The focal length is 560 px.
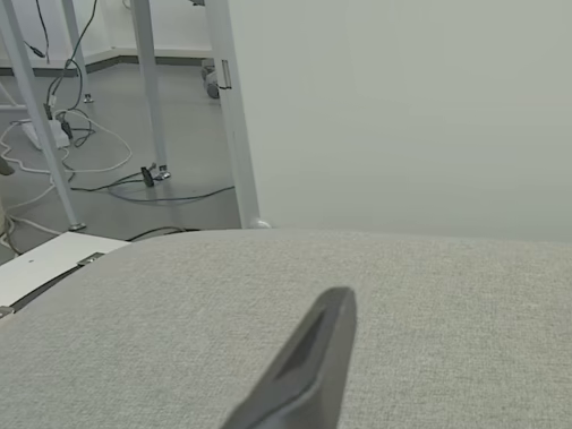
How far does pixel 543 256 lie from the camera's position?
41.0 cm

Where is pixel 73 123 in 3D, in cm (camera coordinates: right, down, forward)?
(-74.8, -32.2, 232.1)

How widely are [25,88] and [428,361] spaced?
1.276 m

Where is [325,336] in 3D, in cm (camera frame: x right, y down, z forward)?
(0.6, 2.0, 9.0)

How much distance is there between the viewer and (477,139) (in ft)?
2.129

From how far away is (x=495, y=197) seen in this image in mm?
671

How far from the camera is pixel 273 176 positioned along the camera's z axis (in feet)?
2.560

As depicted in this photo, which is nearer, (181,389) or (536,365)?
(536,365)

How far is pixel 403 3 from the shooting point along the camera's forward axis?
2.032 ft

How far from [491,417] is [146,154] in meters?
1.806

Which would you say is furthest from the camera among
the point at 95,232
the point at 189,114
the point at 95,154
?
the point at 189,114

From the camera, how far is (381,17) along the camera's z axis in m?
0.635

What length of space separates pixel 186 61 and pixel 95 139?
121.4 centimetres

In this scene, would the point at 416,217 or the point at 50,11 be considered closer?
the point at 416,217

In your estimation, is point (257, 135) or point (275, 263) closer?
point (275, 263)

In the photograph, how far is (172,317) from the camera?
1.304 feet

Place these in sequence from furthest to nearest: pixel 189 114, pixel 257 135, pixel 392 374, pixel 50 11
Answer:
pixel 50 11 → pixel 189 114 → pixel 257 135 → pixel 392 374

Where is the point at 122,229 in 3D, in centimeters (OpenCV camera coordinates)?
(-37.3, 4.0, 146.3)

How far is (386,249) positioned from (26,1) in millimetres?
2646

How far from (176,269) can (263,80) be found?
1.102ft

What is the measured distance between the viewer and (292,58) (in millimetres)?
697

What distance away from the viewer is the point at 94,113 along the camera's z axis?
249.5cm

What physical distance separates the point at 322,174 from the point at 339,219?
65mm
